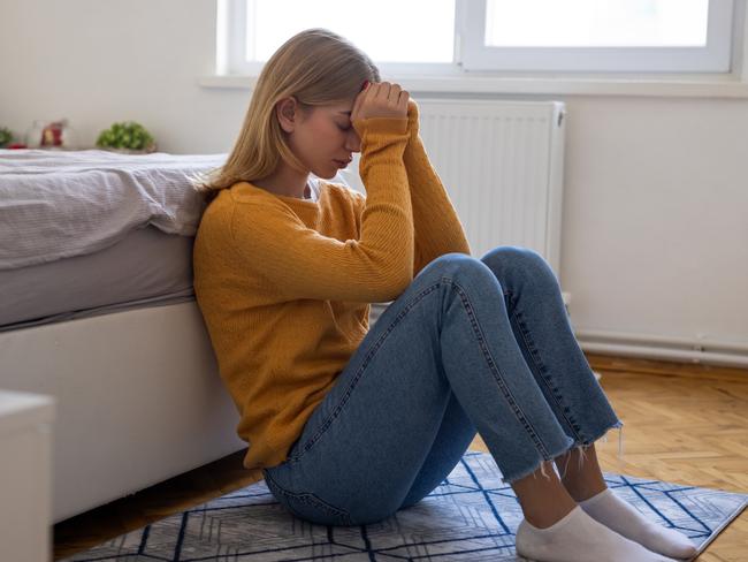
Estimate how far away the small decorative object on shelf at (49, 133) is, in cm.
360.9
